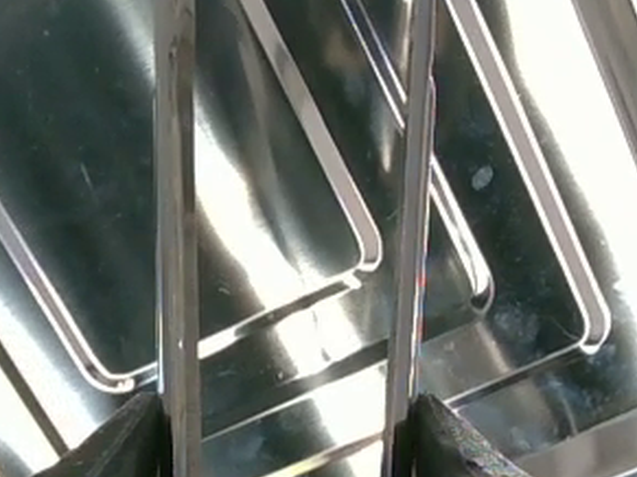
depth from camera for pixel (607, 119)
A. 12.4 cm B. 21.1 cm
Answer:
B
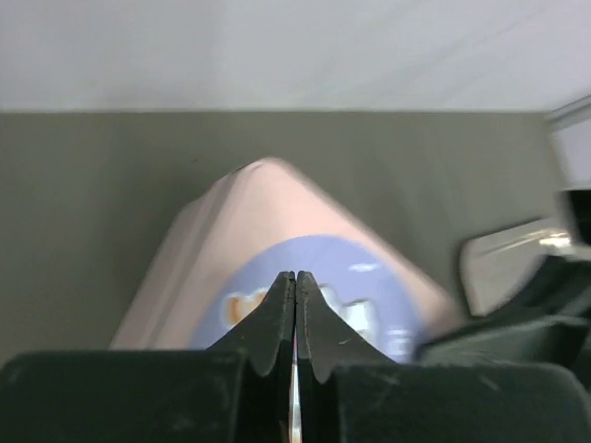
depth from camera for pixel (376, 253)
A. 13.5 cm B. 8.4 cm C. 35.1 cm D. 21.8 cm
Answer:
D
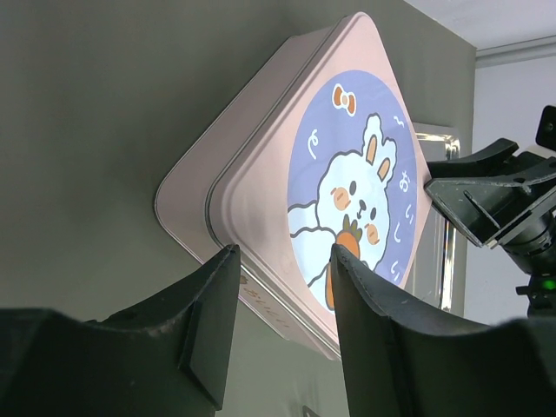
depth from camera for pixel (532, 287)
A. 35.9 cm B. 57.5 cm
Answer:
A
